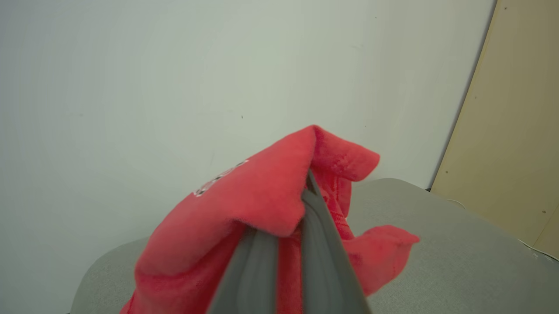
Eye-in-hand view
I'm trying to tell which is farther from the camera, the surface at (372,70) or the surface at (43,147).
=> The surface at (372,70) lies farther out.
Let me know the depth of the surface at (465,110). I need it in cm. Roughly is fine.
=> 91 cm or so.
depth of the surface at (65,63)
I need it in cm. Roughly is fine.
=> I'd say 37 cm.
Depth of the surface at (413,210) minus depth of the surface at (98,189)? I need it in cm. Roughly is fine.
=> Roughly 8 cm.
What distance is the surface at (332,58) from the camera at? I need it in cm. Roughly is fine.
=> The surface at (332,58) sits about 59 cm away.
